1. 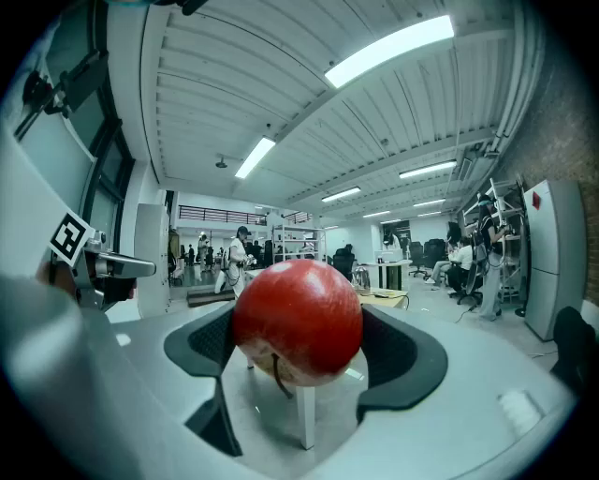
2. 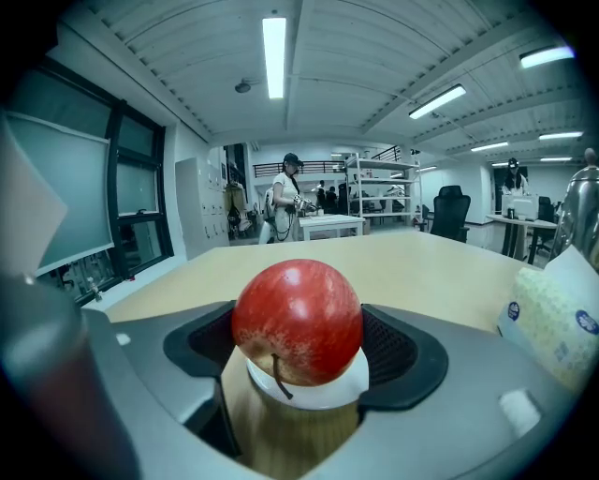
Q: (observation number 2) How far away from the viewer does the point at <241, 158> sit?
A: Looks like 4.97m.
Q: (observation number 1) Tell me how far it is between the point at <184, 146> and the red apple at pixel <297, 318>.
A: Around 2.96m.
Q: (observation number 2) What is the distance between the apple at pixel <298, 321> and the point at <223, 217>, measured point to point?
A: Around 2.86m.
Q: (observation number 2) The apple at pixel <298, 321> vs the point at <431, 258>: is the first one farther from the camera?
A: No
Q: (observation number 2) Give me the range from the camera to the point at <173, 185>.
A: About 1.60m from the camera.
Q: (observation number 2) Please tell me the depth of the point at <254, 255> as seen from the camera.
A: The point at <254, 255> sits about 0.46m away.
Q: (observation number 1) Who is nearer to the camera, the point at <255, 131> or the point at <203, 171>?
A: The point at <255, 131> sits closer.
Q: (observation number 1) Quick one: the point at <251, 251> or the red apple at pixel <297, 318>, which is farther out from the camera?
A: The point at <251, 251> is further.
